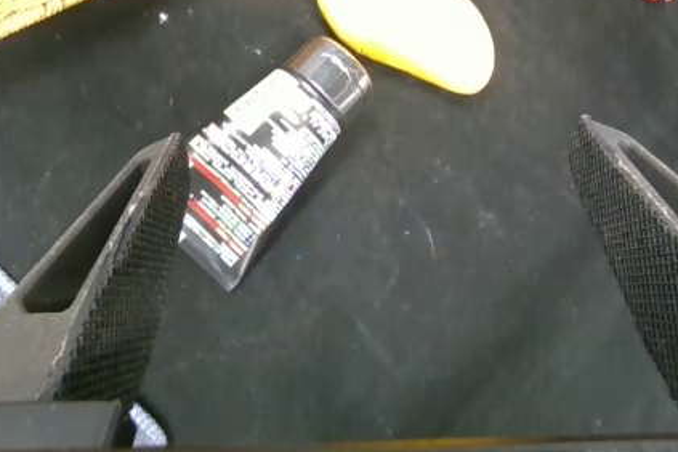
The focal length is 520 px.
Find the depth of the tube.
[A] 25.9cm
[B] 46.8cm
[A]
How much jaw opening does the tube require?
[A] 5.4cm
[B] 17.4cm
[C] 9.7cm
[A]
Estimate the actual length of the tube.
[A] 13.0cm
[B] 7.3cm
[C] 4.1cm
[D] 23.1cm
[A]
